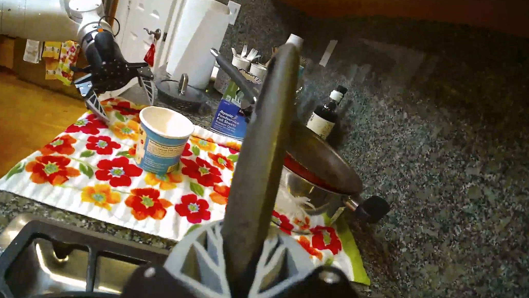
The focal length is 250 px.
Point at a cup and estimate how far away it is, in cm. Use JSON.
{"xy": [158, 137], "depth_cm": 36.3}
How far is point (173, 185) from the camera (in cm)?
39.6
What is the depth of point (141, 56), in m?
1.709
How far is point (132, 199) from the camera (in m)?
0.339
